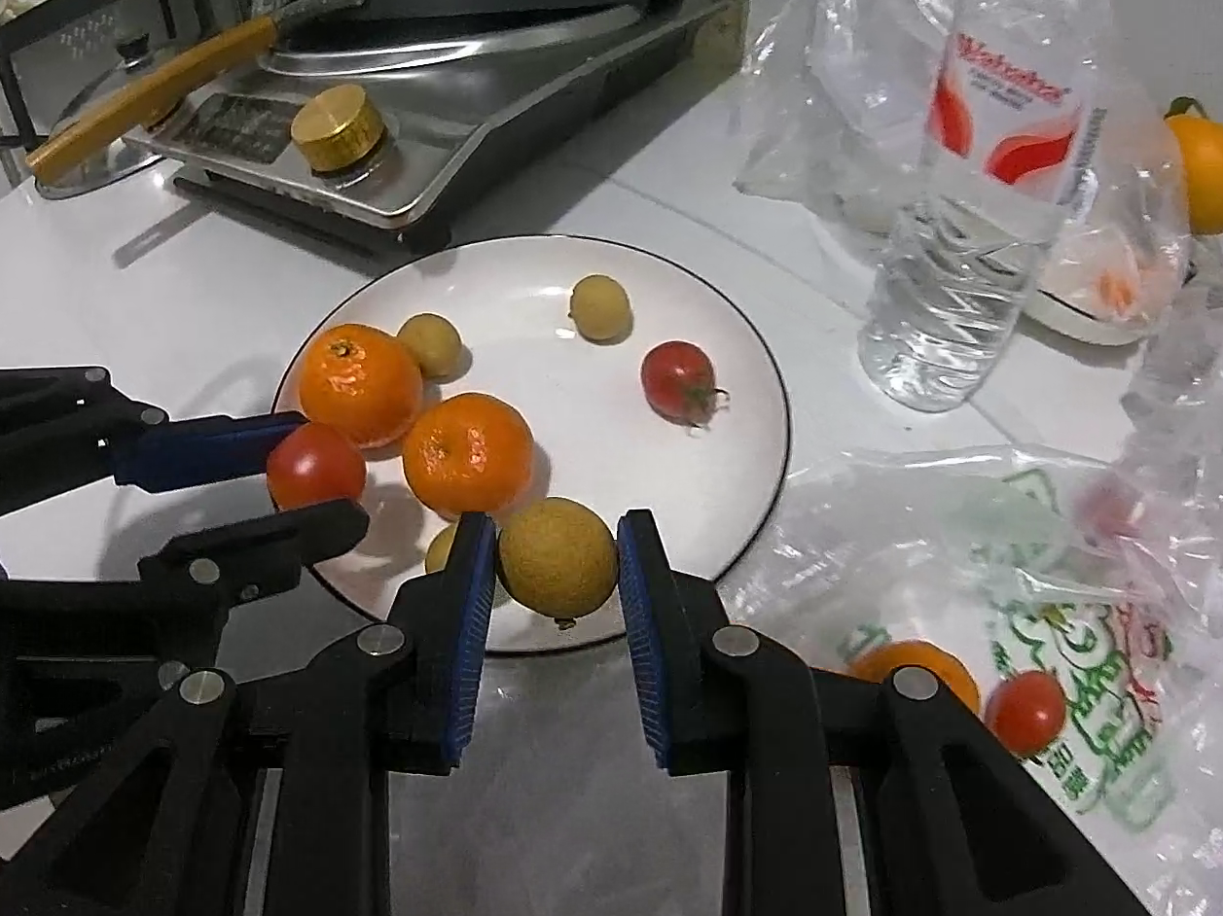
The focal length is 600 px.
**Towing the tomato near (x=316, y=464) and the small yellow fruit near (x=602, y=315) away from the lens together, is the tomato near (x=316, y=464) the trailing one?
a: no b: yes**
b

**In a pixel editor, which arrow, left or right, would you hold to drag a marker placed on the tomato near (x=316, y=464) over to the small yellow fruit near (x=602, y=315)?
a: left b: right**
b

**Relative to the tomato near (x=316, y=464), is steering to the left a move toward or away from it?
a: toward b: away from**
a

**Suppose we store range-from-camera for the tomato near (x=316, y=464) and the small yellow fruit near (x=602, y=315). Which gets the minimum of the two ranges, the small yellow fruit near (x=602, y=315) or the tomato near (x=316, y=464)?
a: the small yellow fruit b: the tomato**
b

